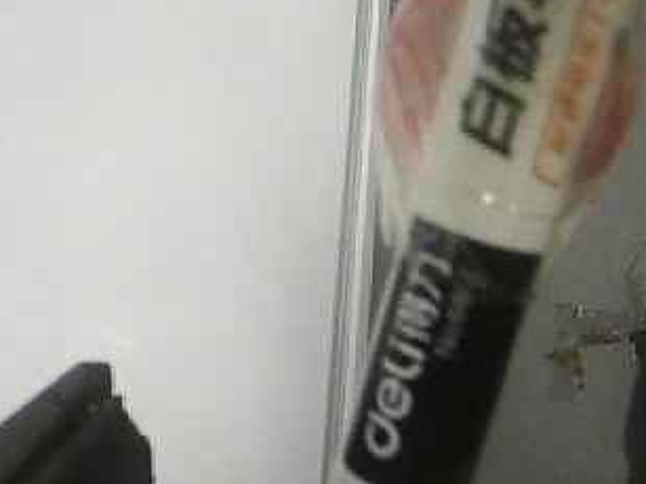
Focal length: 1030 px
### The spot at [453, 133] and the spot at [310, 419]: which of them is farther from the lens?
The spot at [310, 419]

### Say which is more distant from the camera: the spot at [552, 390] or the spot at [577, 209].
The spot at [552, 390]

### Which of these two is further from the camera: the spot at [564, 38], the spot at [329, 87]?
The spot at [329, 87]

